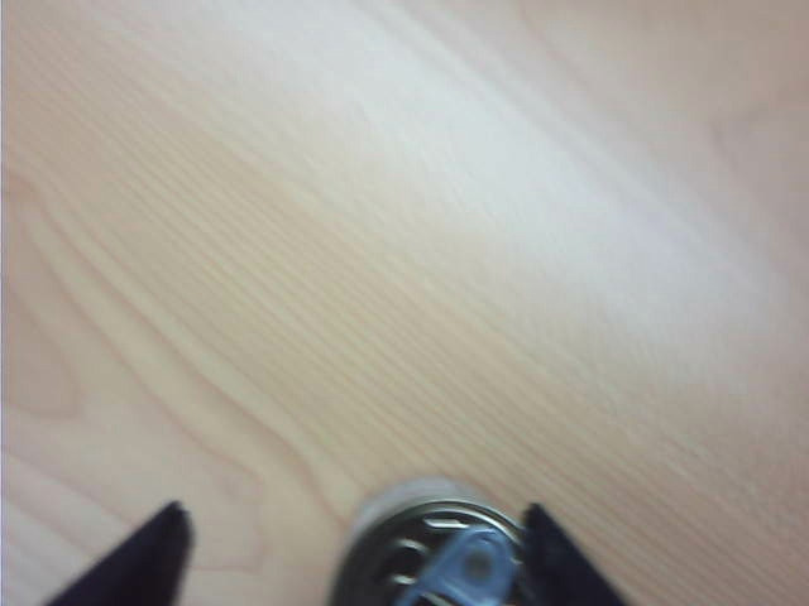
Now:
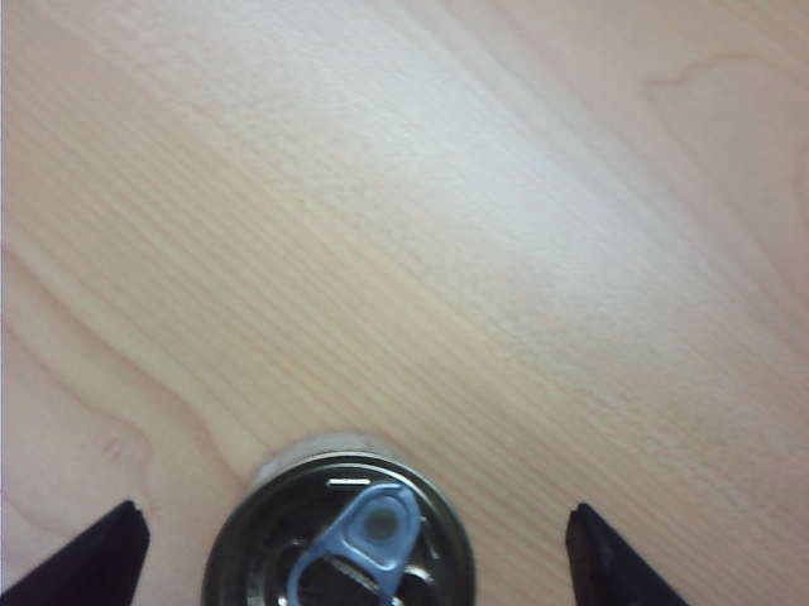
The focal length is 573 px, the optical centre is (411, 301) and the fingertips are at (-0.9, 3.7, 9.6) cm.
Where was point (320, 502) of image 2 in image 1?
[416, 542]
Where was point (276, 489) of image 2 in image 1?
[382, 532]
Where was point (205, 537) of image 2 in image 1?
[318, 574]
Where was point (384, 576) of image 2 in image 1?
out of view
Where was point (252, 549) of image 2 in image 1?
[362, 587]
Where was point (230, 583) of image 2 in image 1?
out of view
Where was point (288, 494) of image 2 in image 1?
[391, 535]
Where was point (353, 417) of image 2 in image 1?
[440, 461]
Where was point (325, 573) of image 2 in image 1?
out of view
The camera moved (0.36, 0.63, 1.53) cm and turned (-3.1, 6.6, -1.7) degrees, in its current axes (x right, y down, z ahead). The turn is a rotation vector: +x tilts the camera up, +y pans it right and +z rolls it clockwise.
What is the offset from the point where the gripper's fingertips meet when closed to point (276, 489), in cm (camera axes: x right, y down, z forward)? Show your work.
In image 1: (382, 532)
Lens distortion: small
Without the rotation = (382, 532) rotated by (3.1, -6.6, 1.7) degrees = (310, 498)
Shift in x = 310 − 276 = 34 px
Pixels from centre = 310 − 411 = -101 px
Depth = (focal length × move right − pixels from centre × move ahead) / shift = (573 × 0.36 − (-101) × 1.53) / 34 = (206.28 − (-154.53)) / 34 = 360.81 / 34 = 10.6 cm
Right of the camera = (x − centre x) × depth / focal length = (276 − 411) × 10.6 / 573 = -2.5 cm
Down from the camera = (y − centre y) × depth / focal length = (489 − 301) × 10.6 / 573 = 3.5 cm
Offset = (right, down, depth) − fingertips = (-2.5, 3.5, 10.6) − (-0.9, 3.7, 9.6) = (-1.6, -0.2, 1.0) cm
Between the fingers? maybe
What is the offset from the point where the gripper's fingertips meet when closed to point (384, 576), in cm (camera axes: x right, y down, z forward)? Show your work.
In image 1: out of view, so can't triangulate
Estimated depth ≈ 11.3 cm
Right of the camera = (x − centre x) × depth / focal length = (384 − 411) × 11.3 / 573 = -0.5 cm
Down from the camera = (y − centre y) × depth / focal length = (576 − 301) × 11.3 / 573 = 5.4 cm
Offset = (right, down, depth) − fingertips = (-0.5, 5.4, 11.3) − (-0.9, 3.7, 9.6) = (0.4, 1.7, 1.7) cm
Between the fingers? no
